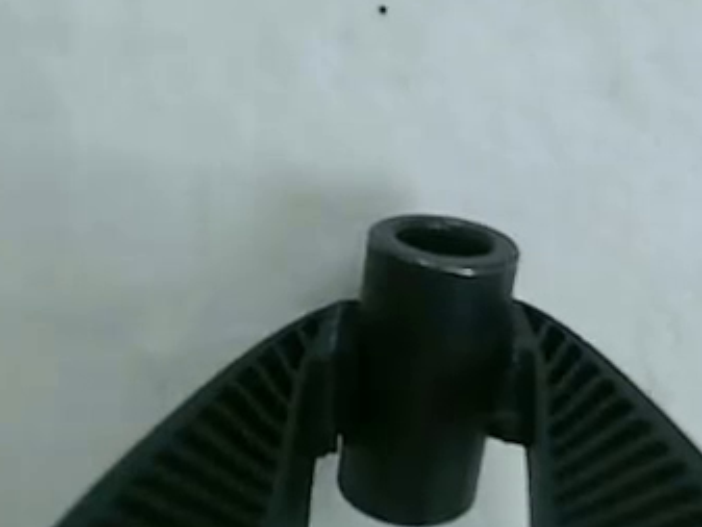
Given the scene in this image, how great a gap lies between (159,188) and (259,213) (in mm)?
17

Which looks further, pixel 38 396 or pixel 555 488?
pixel 38 396

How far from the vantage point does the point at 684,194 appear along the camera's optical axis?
0.532ft

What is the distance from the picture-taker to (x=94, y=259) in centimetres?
16.4

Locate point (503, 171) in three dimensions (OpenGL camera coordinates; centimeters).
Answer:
(2.6, 1.6, -16.2)

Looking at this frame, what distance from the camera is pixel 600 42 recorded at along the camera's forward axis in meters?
0.160

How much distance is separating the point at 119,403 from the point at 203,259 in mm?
28

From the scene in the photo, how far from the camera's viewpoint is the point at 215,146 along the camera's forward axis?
0.162 metres

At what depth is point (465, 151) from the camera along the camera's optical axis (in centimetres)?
16.2

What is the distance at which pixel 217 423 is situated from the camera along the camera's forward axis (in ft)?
0.366

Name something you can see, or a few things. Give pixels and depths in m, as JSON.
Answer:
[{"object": "black sleeve", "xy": [423, 413], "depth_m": 0.127}]

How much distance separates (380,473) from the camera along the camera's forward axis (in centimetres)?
13.2

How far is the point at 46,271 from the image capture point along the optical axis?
0.164 m

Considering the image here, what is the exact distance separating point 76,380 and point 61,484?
1.8 cm

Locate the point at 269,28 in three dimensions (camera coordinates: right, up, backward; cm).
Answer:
(-1.4, 4.0, -16.0)

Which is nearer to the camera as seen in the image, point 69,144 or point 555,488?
point 555,488

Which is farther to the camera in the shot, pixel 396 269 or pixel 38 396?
pixel 38 396

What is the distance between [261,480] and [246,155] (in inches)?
2.90
